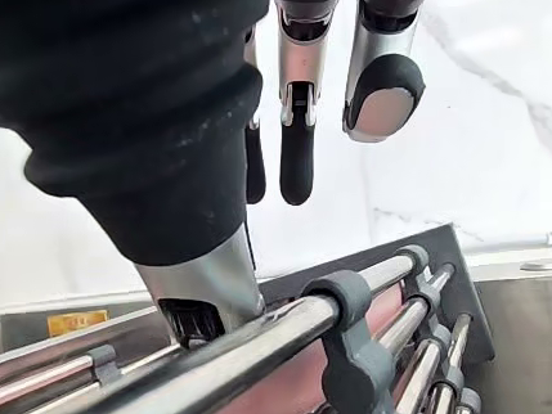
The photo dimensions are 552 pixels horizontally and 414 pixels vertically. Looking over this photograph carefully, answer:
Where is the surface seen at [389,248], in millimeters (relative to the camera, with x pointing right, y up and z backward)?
(53, -20, -185)

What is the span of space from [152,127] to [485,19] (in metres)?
0.444

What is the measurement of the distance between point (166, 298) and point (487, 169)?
385mm

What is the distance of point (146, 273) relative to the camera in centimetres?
7.3

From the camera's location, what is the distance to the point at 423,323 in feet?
0.430

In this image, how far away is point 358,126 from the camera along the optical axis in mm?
142

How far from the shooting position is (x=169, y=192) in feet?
0.197

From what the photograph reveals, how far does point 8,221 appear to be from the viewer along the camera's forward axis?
2.204 feet

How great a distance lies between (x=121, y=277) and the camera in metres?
0.576

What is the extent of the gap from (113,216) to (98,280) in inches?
23.73

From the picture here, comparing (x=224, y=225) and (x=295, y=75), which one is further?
(x=295, y=75)

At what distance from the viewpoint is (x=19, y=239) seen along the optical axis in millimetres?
669

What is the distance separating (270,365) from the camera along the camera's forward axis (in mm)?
59

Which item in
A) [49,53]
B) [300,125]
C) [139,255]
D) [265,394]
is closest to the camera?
[49,53]

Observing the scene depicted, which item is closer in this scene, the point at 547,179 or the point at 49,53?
the point at 49,53

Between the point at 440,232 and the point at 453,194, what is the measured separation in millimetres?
225

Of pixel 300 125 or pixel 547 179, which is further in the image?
pixel 547 179

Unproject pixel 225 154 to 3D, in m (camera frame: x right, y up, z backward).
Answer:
(-0.008, 0.008, -0.061)

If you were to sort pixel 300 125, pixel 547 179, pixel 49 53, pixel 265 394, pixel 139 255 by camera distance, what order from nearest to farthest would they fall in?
1. pixel 49 53
2. pixel 139 255
3. pixel 265 394
4. pixel 300 125
5. pixel 547 179

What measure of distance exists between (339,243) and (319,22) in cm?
32.9

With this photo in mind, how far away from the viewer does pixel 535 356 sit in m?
0.225

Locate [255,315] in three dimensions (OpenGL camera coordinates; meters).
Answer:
(-0.004, -0.022, -0.078)

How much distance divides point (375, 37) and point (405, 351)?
3.77 inches
